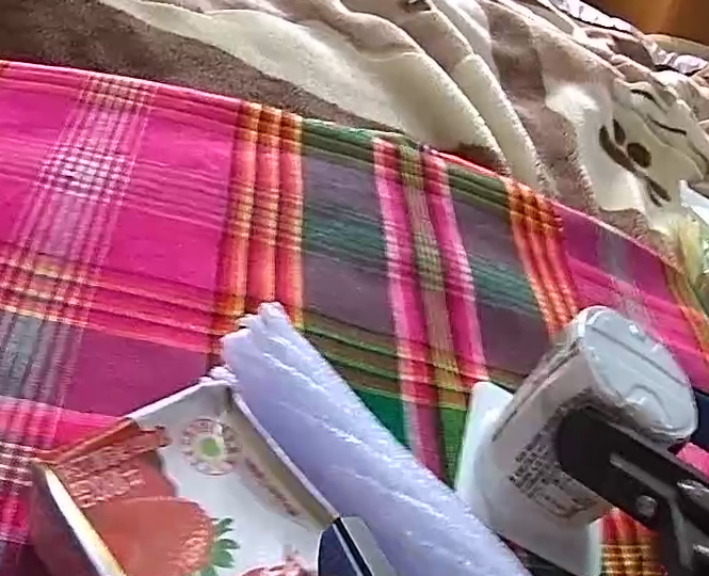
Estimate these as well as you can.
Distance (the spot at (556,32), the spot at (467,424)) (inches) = 29
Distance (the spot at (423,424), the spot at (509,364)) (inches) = 2
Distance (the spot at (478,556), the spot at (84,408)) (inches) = 4
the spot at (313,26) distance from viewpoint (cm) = 60
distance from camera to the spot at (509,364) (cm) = 25
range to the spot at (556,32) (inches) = 31
